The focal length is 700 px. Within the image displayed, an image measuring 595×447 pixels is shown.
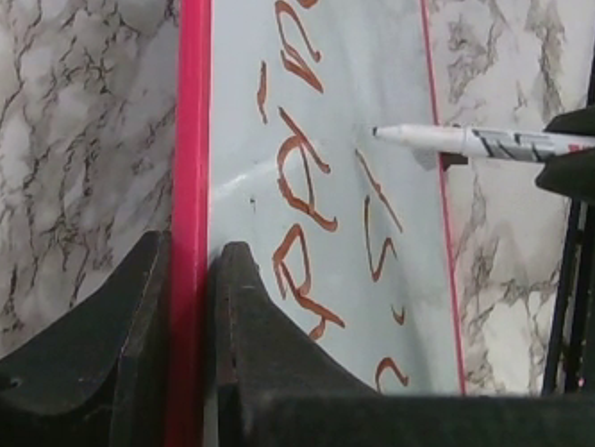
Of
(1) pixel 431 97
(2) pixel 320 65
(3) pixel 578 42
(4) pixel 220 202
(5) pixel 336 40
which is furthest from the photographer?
(3) pixel 578 42

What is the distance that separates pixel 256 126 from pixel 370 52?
137 millimetres

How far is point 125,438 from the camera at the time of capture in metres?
0.078

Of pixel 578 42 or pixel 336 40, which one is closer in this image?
pixel 336 40

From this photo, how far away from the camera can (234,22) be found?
0.170m

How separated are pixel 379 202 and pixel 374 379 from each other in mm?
70

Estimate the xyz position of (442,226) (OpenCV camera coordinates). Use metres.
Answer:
(0.076, 0.001, 0.385)

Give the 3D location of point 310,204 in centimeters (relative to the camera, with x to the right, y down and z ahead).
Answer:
(0.3, -0.6, 20.2)

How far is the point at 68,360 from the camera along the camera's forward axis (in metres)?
0.081

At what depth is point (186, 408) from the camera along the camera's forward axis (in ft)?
0.400

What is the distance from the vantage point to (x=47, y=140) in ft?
1.038

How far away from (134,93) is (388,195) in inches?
5.65

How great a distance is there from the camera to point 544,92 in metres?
0.530

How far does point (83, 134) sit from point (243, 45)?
0.178m

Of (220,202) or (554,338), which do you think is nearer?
(220,202)

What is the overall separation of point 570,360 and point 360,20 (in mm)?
289

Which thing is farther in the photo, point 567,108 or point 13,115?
point 567,108

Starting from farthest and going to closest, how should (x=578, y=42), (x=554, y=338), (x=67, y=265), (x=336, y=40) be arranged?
(x=578, y=42) → (x=554, y=338) → (x=67, y=265) → (x=336, y=40)

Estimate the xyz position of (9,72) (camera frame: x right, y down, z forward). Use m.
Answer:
(-0.136, -0.071, 0.315)

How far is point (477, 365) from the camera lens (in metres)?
0.424

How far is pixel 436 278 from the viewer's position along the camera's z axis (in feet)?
1.148

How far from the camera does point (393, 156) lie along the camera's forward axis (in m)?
0.308

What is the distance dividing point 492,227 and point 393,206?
0.185 m
